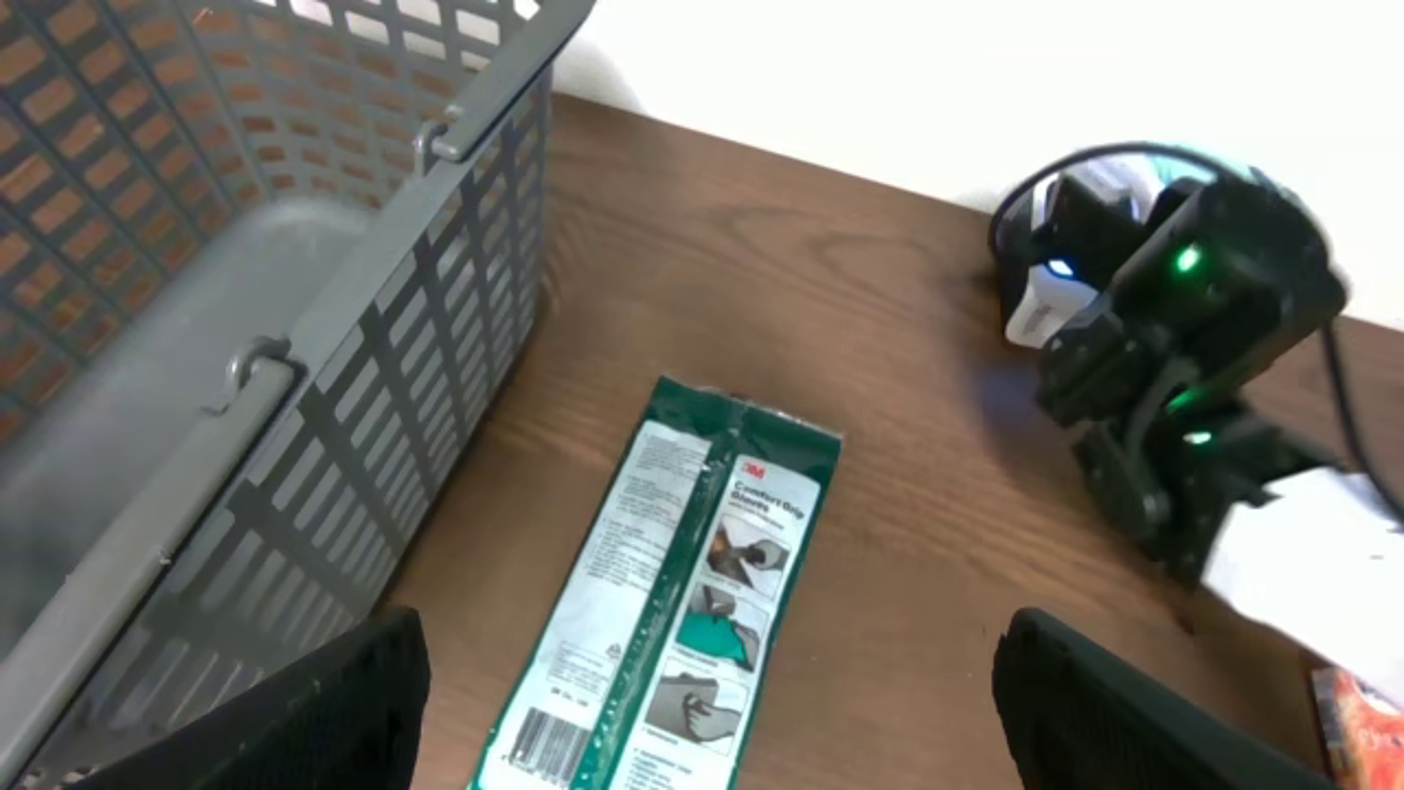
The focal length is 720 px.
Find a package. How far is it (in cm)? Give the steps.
Location: (637, 694)
Edges: (569, 579), (768, 654)
Size in the image = sqrt((768 - 569)^2 + (654 - 579)^2) = 213 px
Actual size: about 13.0 cm
Depth = focal length * actual size / size in the image = 720 * 13.0 / 213 = 43.9 cm
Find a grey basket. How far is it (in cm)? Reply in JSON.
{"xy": [270, 200], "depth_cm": 51.8}
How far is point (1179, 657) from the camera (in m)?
0.472
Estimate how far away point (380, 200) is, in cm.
51.4
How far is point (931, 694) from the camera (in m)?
0.441
